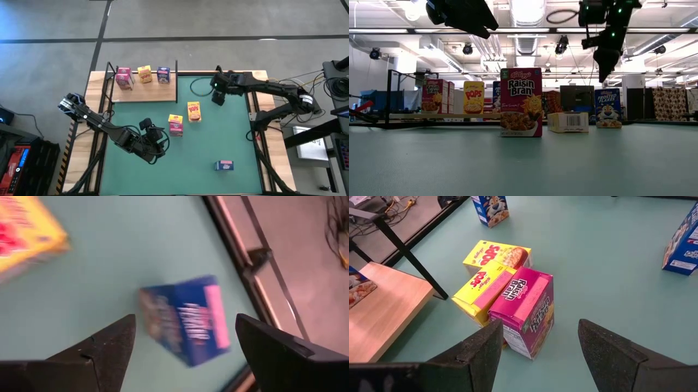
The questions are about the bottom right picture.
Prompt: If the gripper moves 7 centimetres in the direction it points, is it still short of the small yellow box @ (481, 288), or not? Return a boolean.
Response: True

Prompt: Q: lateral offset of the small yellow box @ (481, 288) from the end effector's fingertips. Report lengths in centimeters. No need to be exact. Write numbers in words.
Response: Left by six centimetres

